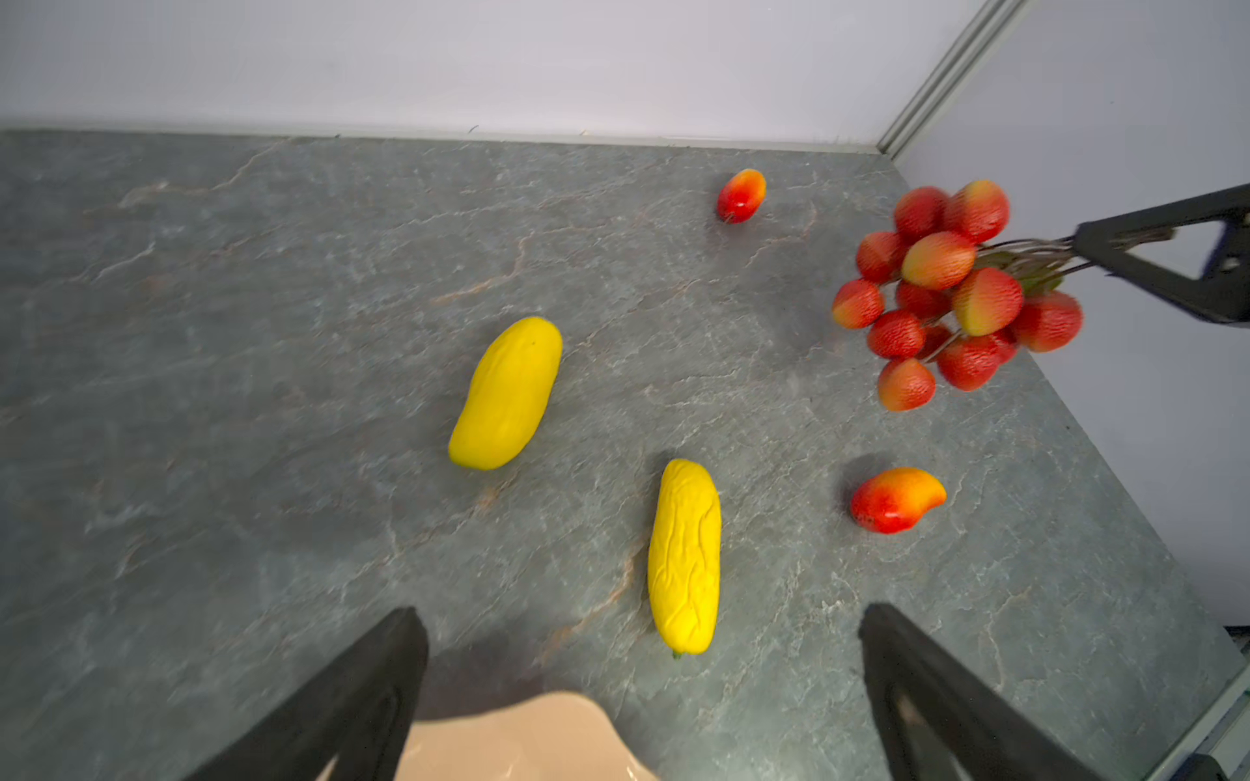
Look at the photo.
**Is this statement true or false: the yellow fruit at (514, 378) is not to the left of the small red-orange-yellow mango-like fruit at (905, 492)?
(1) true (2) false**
2

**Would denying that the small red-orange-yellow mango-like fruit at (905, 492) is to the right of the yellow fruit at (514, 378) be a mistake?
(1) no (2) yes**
2

